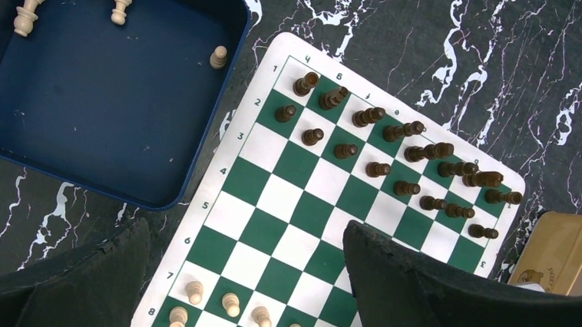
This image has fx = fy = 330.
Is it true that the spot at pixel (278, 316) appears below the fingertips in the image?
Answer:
yes
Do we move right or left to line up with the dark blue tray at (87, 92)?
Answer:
left
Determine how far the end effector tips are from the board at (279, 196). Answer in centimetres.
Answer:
17.9 centimeters
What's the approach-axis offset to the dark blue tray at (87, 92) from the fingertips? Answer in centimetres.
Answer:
16.9 centimeters
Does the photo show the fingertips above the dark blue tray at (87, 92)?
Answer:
no
